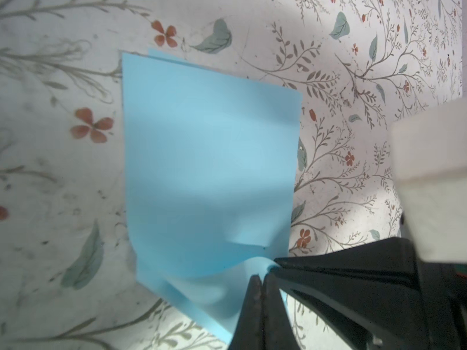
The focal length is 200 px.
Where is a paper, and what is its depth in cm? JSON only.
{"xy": [207, 163], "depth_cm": 11.2}
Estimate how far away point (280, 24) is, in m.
0.142
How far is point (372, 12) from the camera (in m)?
0.212
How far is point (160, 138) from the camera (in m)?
0.099
